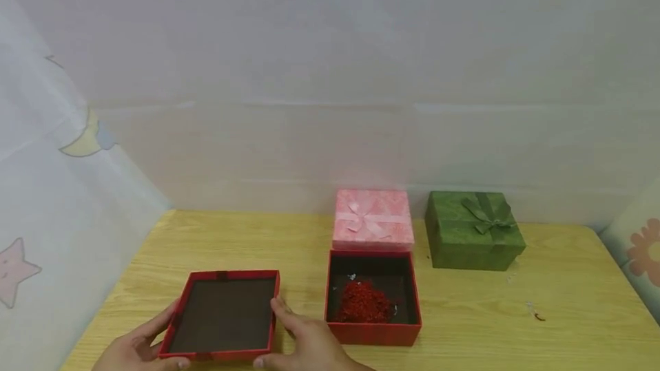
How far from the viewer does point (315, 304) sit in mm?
594

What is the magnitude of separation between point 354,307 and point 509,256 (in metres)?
0.309

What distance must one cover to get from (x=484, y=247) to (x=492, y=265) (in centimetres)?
6.6

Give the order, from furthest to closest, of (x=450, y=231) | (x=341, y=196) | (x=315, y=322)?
(x=341, y=196), (x=450, y=231), (x=315, y=322)

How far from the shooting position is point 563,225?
2.321ft

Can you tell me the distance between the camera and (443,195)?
2.173ft

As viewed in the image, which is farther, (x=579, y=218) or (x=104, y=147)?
(x=579, y=218)

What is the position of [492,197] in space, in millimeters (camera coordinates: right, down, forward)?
(334, 27, 662)

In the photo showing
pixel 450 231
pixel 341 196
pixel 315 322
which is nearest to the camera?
pixel 315 322

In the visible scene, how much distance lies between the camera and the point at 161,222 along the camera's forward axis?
0.748 meters

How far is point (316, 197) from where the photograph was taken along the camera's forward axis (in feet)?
2.351

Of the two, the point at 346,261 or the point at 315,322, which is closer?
the point at 315,322

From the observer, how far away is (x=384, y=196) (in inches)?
26.40

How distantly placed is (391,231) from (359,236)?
0.060 metres

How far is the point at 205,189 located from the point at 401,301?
1.541 ft

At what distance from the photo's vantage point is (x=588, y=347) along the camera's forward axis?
519 mm

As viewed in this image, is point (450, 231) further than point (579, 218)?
No

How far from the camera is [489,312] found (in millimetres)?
571

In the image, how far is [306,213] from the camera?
2.466 ft

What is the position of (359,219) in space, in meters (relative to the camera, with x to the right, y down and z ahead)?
(0.057, 0.071, 0.612)

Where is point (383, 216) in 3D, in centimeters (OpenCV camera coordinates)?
(10.2, 6.6, 61.9)

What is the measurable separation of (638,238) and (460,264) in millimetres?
387

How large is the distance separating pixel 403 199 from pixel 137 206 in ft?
1.729
